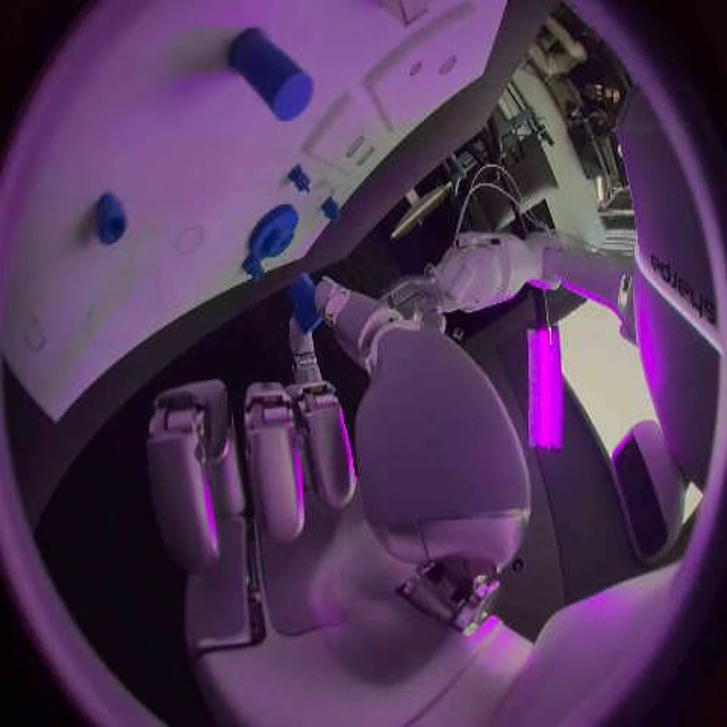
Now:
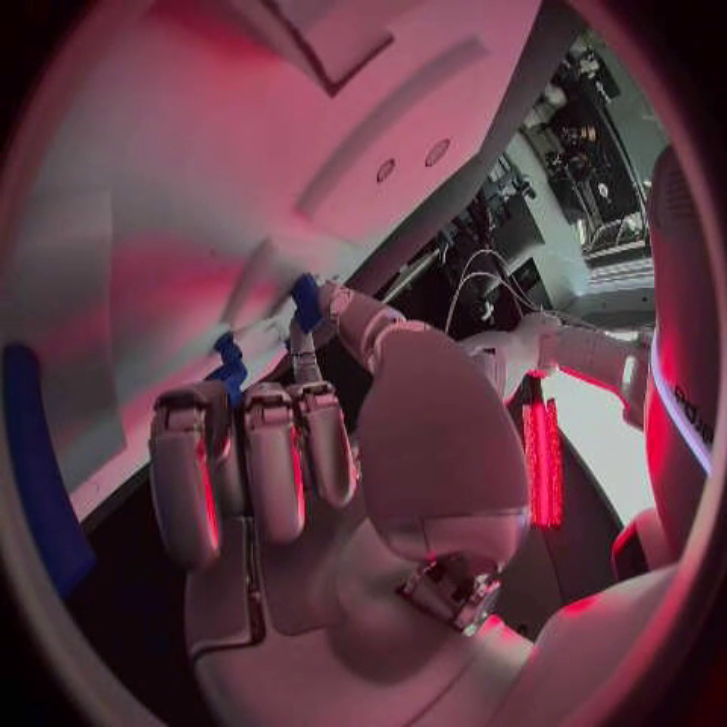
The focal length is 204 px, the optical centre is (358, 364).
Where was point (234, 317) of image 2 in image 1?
[314, 145]
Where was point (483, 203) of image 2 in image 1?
[495, 133]
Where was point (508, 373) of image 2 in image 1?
[512, 263]
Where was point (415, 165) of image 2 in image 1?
[432, 73]
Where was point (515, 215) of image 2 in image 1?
[529, 156]
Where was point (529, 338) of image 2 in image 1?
[533, 247]
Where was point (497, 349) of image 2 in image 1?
[501, 240]
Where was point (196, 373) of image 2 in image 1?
[269, 197]
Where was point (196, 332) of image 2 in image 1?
[289, 147]
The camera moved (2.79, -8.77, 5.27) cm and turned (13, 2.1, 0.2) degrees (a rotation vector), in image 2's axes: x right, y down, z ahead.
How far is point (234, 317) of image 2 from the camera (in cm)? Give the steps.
Same point in image 1: (314, 145)
Lens distortion: too large to triangulate
Depth by eye ≈ 9.9 cm
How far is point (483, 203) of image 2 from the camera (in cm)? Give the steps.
Same point in image 1: (495, 133)
Lens distortion: too large to triangulate
Depth by eye ≈ 48.5 cm
